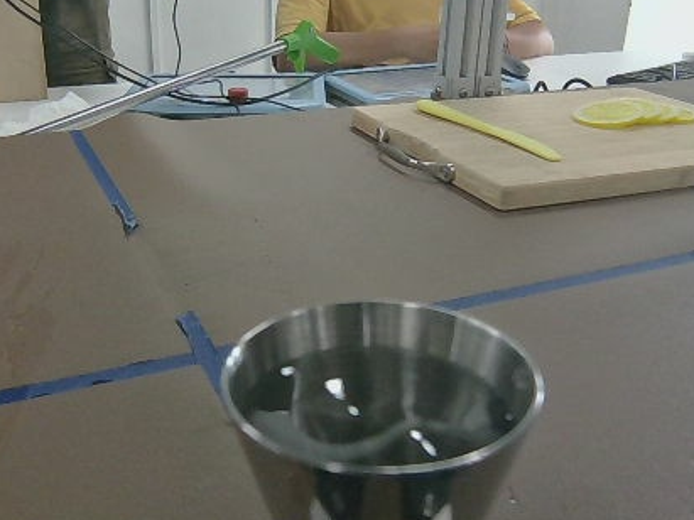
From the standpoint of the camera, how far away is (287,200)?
53.1 cm

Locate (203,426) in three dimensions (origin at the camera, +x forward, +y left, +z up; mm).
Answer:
(300, 55, -63)

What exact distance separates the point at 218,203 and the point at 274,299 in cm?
14.3

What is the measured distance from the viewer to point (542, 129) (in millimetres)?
658

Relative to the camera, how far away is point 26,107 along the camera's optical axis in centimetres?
115.3

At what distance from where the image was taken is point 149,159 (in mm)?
604

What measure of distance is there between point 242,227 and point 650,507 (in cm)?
28.9

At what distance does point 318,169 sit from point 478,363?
16.64 inches

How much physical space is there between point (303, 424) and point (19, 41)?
1.15 metres

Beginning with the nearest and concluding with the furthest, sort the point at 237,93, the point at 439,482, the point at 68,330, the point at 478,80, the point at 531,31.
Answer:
the point at 439,482 → the point at 68,330 → the point at 478,80 → the point at 237,93 → the point at 531,31

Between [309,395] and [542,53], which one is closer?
[309,395]

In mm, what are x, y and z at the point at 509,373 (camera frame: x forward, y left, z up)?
(181, -36, -26)

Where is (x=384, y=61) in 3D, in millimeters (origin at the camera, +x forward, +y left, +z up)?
(1451, -69, 370)

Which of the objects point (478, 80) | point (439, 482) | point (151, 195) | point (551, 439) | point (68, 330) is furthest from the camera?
point (478, 80)

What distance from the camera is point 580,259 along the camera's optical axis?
0.46 m

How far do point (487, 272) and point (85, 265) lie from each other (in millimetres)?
221

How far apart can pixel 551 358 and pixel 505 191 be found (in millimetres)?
182

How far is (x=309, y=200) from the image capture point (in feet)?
1.75

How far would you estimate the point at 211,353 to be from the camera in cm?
34.9

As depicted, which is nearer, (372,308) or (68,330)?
(372,308)

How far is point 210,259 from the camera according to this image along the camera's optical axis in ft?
1.45

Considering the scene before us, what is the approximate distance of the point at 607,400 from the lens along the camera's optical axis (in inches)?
12.93

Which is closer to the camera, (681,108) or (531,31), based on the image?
(681,108)
